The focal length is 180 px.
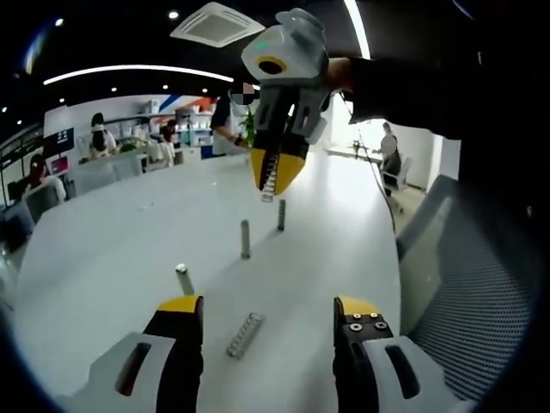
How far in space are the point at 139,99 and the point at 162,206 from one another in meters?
5.07

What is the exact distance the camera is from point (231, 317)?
165mm

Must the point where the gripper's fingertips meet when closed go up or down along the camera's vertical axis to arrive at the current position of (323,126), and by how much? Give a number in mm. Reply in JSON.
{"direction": "up", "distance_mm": 150}

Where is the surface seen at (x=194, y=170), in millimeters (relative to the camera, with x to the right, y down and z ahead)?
(-414, -225, 878)

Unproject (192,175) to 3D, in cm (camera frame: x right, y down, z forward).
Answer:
(-36.3, -17.0, 75.6)

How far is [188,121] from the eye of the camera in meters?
3.35

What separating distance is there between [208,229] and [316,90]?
0.29 m

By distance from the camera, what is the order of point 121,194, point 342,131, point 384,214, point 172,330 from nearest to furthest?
point 172,330 < point 384,214 < point 121,194 < point 342,131

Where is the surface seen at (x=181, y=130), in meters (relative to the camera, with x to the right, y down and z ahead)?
(-2.013, -1.828, 3.348)

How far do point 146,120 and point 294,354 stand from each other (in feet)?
17.10

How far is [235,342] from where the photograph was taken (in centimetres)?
13.6

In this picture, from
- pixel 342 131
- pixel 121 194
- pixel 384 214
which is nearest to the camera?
pixel 384 214

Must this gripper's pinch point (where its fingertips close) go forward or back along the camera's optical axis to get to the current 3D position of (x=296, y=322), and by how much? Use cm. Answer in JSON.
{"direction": "forward", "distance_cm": 4.9}

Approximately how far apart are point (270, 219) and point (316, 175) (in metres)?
0.55

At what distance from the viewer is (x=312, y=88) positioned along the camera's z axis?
15.9 cm

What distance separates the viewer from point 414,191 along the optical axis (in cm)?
393.3

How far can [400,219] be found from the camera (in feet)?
7.66

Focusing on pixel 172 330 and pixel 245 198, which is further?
pixel 245 198

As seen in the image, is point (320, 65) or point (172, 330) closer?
point (172, 330)

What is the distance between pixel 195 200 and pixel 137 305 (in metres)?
0.35

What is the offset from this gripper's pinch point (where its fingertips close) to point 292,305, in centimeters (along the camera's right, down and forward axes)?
(1.8, 4.4, 7.0)

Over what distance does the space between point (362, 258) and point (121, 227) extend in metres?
0.49

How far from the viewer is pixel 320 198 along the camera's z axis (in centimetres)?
52.9

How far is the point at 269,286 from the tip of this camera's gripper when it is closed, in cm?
10.2

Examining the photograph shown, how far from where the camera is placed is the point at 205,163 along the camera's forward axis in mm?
1109

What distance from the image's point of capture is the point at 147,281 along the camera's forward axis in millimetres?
190

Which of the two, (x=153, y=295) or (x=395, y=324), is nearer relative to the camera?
(x=395, y=324)
